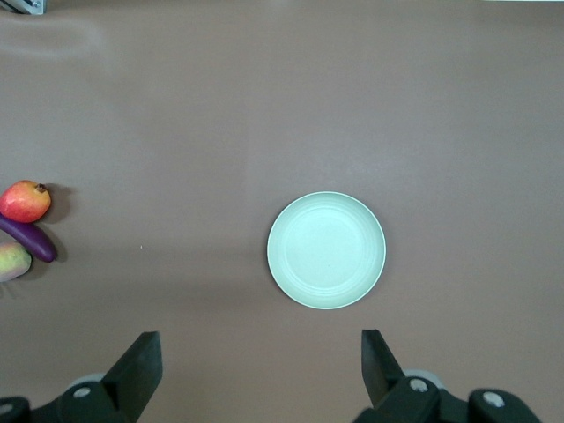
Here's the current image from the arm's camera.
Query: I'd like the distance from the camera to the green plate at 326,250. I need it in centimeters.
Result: It's 66.5 centimetres away.
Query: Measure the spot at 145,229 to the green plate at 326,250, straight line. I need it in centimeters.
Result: Close to 36.1 centimetres.
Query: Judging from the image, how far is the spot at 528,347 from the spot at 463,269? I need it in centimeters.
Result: Just about 20.5 centimetres.
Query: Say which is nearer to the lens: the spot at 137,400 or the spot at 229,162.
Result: Going with the spot at 137,400.
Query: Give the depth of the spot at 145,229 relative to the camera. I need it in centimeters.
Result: It's 67.8 centimetres away.
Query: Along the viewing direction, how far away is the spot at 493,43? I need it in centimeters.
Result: Its depth is about 64.9 centimetres.
